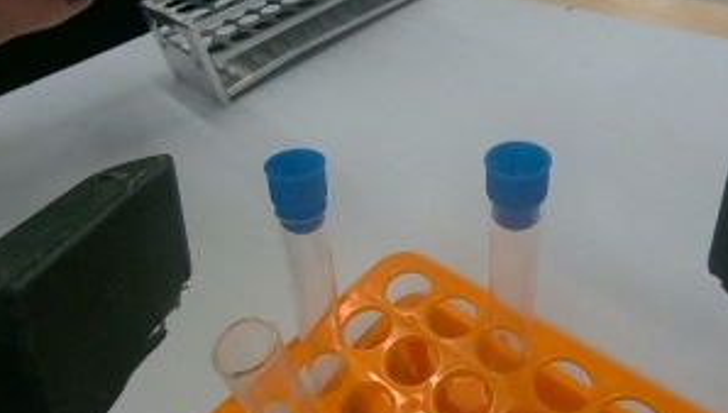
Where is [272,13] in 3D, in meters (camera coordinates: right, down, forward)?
(-0.078, -0.166, 0.455)

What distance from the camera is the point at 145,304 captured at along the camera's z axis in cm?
7.9

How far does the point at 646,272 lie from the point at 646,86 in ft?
0.546

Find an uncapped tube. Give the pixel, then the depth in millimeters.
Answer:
(260, 380), 117 millimeters

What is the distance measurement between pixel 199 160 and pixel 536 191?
0.318 metres

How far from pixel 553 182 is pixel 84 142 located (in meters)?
0.374

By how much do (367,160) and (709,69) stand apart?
0.811ft

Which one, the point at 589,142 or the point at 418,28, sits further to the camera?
the point at 418,28

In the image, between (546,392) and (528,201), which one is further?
(546,392)

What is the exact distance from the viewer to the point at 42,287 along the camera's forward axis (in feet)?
0.201

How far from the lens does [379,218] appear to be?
30.9 cm

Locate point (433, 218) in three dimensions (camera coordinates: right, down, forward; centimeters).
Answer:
(4.0, 0.7, 29.9)

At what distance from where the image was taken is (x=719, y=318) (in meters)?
0.216

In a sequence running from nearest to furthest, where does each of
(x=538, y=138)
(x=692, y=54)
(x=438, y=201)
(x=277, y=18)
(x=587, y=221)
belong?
1. (x=587, y=221)
2. (x=438, y=201)
3. (x=538, y=138)
4. (x=692, y=54)
5. (x=277, y=18)

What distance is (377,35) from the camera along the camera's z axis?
492 millimetres

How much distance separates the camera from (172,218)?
0.280 feet

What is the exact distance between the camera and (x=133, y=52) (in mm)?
581

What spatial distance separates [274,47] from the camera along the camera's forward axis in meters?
0.462
